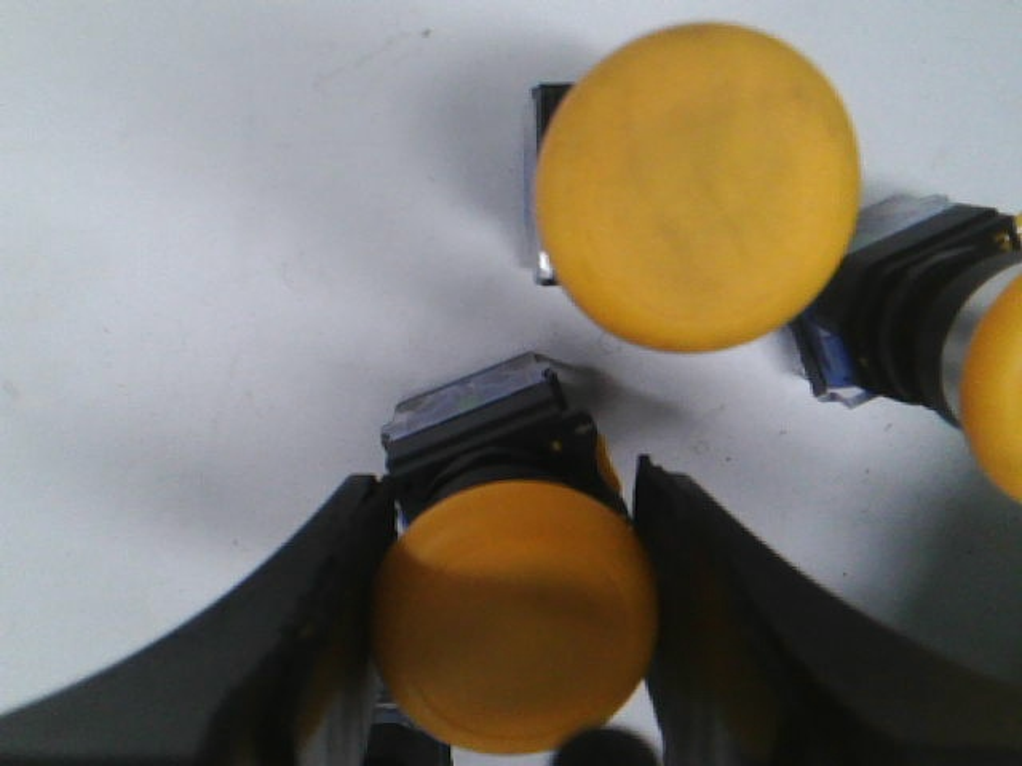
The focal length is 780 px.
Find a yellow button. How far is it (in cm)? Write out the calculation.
Location: (697, 171)
Endpoints: (537, 187), (858, 187)
Size in pixels = 858 − 537 = 321 px
Physical size ≈ 3.8 cm
Distance from the camera = focal length × physical size ÷ size in pixels = 780 × 3.8 ÷ 321 = 9.2 cm
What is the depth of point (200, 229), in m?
0.16
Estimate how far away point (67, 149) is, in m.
0.16
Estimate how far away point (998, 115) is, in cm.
16.8
